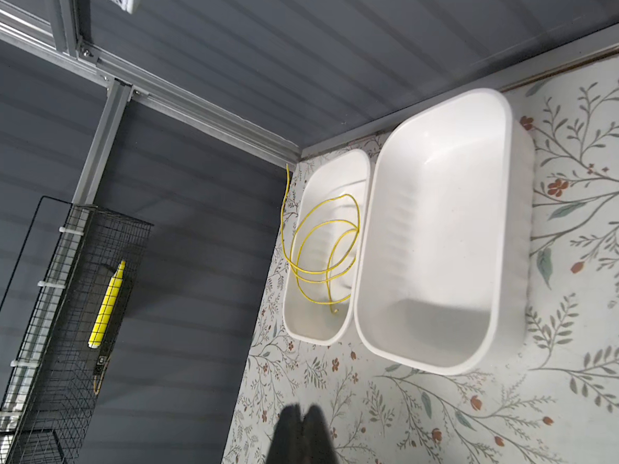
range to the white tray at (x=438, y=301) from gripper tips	31.8 centimetres
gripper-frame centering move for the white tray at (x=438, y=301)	14.8 centimetres right / 15.0 centimetres down
